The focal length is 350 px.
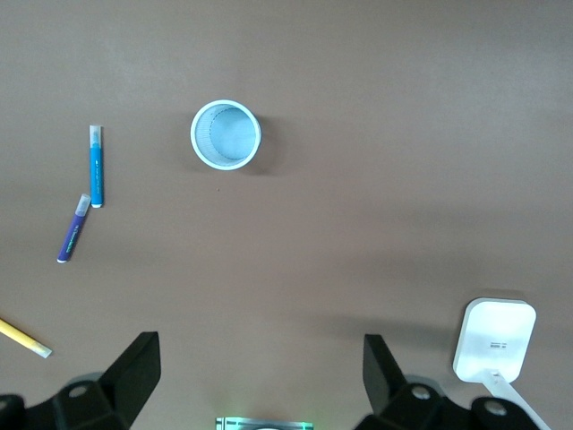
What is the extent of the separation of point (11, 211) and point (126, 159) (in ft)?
0.746

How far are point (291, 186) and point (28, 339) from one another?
0.569 meters

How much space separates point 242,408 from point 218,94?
58.9cm

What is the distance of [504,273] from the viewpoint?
602 millimetres

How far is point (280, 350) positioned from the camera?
25.48 inches

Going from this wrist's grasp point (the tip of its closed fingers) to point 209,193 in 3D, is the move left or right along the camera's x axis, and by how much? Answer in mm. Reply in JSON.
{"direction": "left", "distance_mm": 119}

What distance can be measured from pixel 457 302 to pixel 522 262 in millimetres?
129

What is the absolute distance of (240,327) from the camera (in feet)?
2.084

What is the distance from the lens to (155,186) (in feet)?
1.872

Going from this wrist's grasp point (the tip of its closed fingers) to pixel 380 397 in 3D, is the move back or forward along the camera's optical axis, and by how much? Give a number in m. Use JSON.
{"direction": "back", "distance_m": 0.042}

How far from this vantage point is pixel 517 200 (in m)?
0.569

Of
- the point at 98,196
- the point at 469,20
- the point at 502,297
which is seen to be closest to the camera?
the point at 469,20

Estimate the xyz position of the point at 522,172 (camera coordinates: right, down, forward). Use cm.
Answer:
(37.9, -7.1, 55.7)

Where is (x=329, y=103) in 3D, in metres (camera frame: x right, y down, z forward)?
(0.062, -0.174, 0.534)

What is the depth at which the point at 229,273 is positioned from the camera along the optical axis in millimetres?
609

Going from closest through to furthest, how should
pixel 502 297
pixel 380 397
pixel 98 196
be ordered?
pixel 380 397 → pixel 98 196 → pixel 502 297

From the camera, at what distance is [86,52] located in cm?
51.9

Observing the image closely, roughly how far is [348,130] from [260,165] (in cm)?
15.1

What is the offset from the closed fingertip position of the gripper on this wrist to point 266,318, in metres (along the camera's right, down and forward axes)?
(-0.030, 0.126, 0.467)

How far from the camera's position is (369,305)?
2.039 ft

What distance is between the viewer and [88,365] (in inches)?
26.05

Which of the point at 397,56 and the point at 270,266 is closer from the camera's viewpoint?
the point at 397,56

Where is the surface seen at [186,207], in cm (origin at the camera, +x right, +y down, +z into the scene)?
(-17.0, -1.5, 57.9)

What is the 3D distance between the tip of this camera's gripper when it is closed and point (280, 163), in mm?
420

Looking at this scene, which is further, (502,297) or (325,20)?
(502,297)

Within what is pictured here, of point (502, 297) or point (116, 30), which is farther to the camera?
point (502, 297)

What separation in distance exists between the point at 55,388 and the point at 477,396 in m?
0.827
